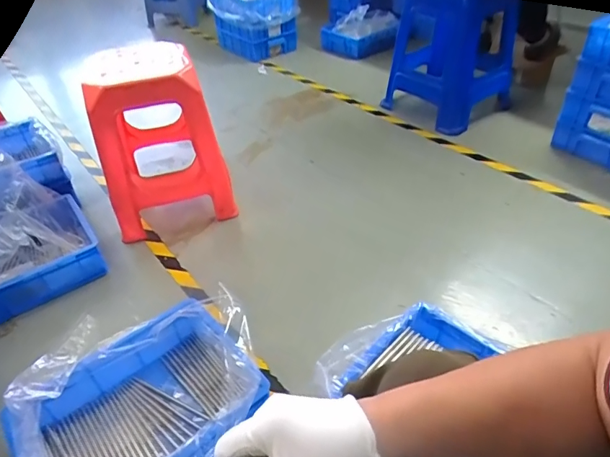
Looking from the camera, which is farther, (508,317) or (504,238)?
(504,238)

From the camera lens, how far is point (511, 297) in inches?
42.93

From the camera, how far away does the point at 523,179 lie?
1.431 metres

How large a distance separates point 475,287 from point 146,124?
1208 mm

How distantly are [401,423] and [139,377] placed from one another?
810mm

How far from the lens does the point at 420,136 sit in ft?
5.872

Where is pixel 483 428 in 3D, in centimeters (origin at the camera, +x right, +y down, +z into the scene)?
(13.1, 14.7, 33.0)

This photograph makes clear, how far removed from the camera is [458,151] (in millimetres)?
1715

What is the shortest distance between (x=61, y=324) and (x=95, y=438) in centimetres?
43.4

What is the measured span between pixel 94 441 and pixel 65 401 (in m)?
0.101

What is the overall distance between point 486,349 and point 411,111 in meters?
1.417

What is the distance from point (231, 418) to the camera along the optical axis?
2.555 ft

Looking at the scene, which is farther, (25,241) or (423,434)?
(25,241)

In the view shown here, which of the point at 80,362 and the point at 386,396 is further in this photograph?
the point at 80,362

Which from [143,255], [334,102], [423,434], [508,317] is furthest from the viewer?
[334,102]

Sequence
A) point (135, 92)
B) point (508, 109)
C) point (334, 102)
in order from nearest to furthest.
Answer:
point (135, 92) < point (508, 109) < point (334, 102)

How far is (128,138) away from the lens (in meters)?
1.659

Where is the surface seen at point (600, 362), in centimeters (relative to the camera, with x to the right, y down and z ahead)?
(22.1, 10.1, 33.5)

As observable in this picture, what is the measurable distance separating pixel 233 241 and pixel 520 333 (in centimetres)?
82.2

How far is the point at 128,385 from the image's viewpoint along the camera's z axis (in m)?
0.971

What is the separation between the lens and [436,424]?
0.324 metres

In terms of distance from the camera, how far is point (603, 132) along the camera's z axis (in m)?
1.235

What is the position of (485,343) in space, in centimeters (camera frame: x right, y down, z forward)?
(35.3, 22.5, 87.7)
